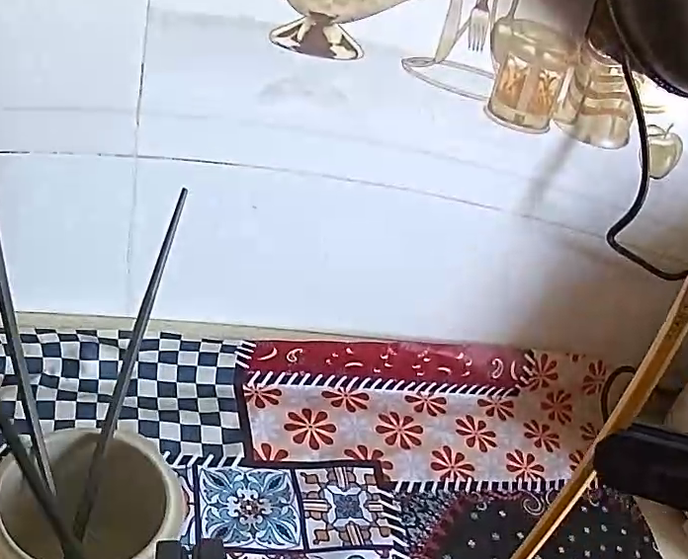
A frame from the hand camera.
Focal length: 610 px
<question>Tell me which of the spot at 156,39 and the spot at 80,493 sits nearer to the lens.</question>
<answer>Going with the spot at 80,493.</answer>
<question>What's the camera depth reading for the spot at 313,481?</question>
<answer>Its depth is about 40.2 cm.</answer>
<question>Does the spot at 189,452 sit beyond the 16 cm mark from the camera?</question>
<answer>yes</answer>
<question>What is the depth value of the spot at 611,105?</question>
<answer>It's about 41.0 cm away.</answer>
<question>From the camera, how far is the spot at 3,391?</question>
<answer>Depth: 38.3 cm.</answer>
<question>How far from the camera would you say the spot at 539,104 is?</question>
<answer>Approximately 40.2 cm.</answer>
